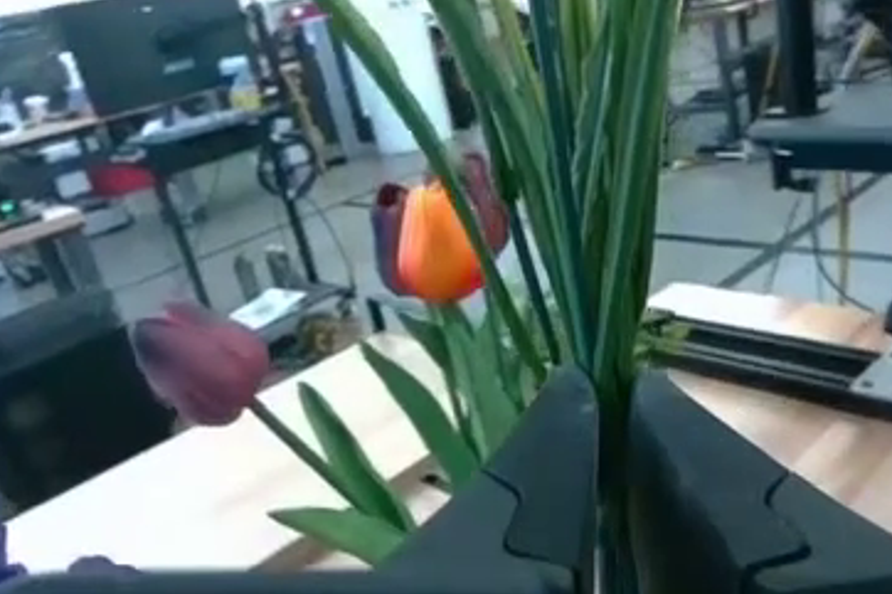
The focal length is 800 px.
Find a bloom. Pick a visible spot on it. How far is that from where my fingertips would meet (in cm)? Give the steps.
Where the fingertips would meet: at (610, 406), depth ≈ 11.0 cm
Bloom: at (198, 353), depth ≈ 26.3 cm
Forward = object depth - fingertip depth = 26.3 - 11.0 = 15.3 cm
Right of the fingertips ≈ -12.2 cm
Down from the fingertips ≈ 1.0 cm
Straight-line distance = √(forward² + right² + down²) = √(15.3² + (-12.2)² + 1.0²) = 19.6 cm
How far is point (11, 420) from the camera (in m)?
2.329
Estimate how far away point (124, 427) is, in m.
2.568
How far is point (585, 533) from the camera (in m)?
0.063
